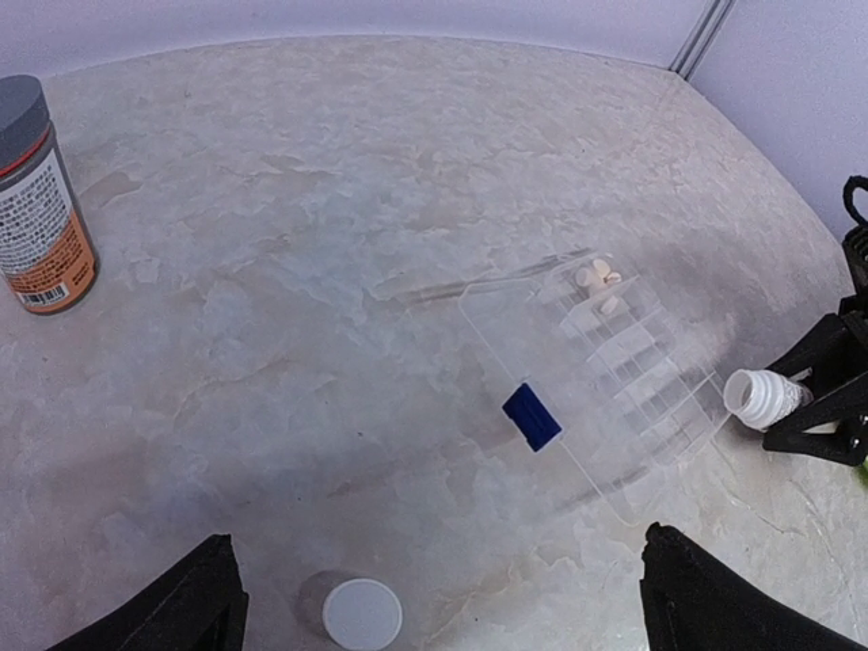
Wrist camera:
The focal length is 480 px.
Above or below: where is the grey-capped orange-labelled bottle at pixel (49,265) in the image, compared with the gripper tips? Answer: above
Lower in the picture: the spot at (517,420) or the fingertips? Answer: the fingertips
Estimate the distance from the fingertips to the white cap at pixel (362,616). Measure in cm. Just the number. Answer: 8.1
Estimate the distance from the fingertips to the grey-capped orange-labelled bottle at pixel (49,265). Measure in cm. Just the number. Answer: 20.3
